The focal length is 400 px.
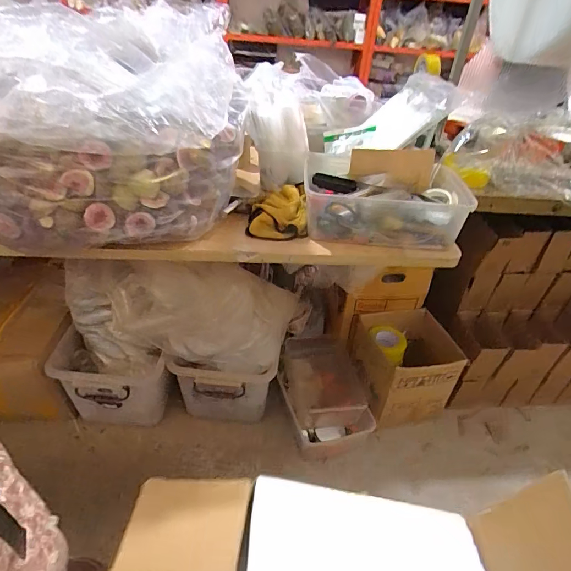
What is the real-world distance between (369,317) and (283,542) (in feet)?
2.653

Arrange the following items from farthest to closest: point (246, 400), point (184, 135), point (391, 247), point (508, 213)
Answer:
point (246, 400), point (508, 213), point (391, 247), point (184, 135)

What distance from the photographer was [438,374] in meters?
1.167

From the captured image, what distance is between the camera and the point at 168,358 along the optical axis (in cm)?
117.7

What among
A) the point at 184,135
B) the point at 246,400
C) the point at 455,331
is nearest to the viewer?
the point at 184,135

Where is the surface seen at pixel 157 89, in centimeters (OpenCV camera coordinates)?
(-22.4, -34.3, 69.7)

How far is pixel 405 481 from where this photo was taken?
4.043 feet

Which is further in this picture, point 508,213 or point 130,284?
point 130,284

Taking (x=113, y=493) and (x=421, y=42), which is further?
(x=421, y=42)

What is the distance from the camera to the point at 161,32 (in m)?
0.878

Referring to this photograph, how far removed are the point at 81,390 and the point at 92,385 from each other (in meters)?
0.048

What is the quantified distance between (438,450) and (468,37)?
3.905ft

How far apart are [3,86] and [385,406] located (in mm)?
1169

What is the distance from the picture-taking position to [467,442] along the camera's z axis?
1.313 metres

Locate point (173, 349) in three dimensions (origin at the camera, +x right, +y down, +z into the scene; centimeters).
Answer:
(-30.5, 17.4, 108.1)

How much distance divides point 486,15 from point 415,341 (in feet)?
3.570

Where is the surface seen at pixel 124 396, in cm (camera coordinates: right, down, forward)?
(-47.0, 32.5, 116.5)

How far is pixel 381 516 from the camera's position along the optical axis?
25.34 inches

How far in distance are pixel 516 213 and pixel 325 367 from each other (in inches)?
29.07

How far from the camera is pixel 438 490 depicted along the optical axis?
1.192 metres

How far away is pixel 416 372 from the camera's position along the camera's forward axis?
115.7 centimetres

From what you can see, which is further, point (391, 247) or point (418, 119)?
point (418, 119)

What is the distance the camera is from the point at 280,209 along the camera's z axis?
91.7 cm
